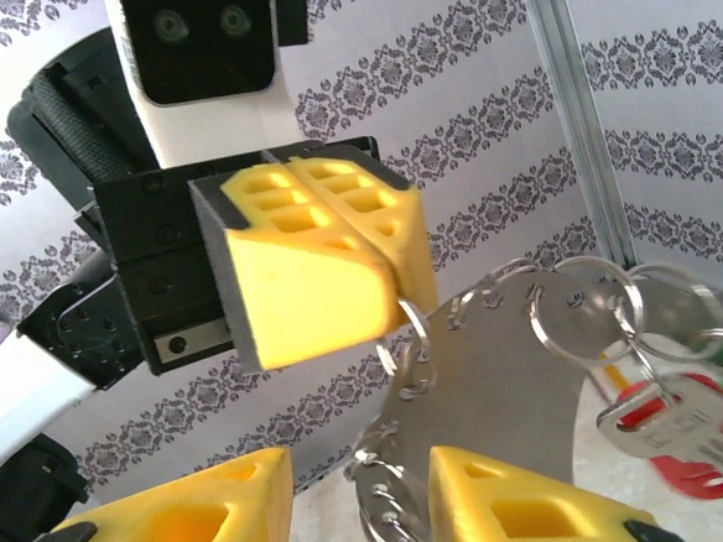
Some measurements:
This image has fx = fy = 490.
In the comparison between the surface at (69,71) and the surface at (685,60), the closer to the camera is the surface at (69,71).
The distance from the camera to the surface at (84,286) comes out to 0.250 meters.
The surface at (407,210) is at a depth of 0.117 meters.
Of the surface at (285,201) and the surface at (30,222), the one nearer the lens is the surface at (285,201).
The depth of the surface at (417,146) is 0.725 meters.
